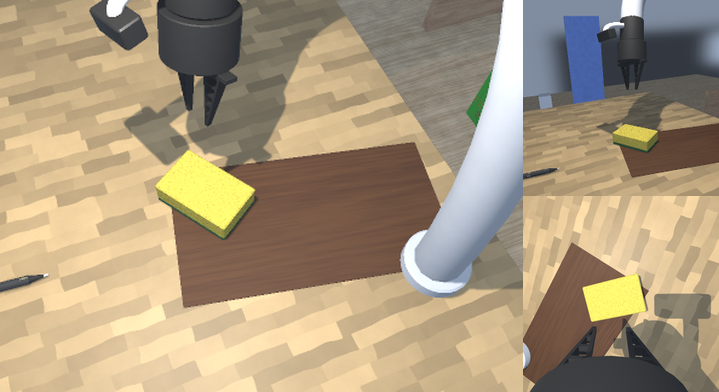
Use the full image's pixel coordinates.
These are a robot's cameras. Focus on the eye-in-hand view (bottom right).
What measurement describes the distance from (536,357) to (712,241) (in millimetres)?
484

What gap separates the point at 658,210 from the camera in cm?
27.2

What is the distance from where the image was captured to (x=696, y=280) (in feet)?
0.919

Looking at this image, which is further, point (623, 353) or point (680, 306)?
point (623, 353)

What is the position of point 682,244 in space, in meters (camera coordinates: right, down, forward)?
(0.118, -0.097, 0.275)

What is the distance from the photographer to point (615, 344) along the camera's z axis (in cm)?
31.7

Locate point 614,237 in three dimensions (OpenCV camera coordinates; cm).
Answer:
(-1.5, -12.0, 28.8)

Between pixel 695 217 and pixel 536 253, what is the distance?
348mm

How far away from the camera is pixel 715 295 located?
28.0 centimetres

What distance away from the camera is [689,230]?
0.271 m

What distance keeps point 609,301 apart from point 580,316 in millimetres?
97

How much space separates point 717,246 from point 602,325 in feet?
0.918

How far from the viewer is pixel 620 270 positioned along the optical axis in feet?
0.967

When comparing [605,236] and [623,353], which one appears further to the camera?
[623,353]

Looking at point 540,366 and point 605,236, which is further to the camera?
point 540,366

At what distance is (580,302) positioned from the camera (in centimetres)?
31.3

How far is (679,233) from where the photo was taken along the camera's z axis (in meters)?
0.273

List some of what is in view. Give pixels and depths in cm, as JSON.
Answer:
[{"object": "sponge", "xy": [614, 298], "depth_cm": 26.5}]
